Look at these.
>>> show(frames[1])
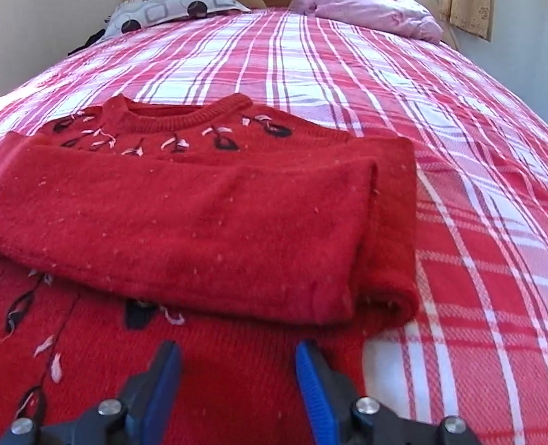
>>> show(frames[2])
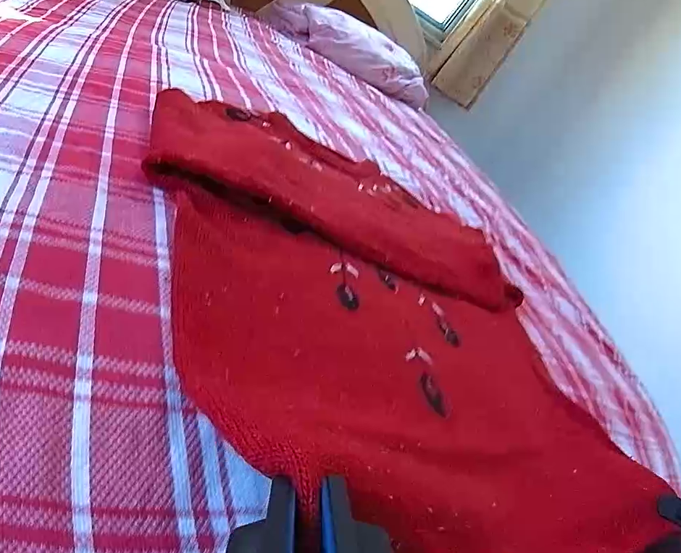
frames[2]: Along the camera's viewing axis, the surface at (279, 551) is 75 mm out.
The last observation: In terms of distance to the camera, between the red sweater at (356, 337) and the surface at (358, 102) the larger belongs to the surface at (358, 102).
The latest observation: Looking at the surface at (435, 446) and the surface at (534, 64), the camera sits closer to the surface at (435, 446).
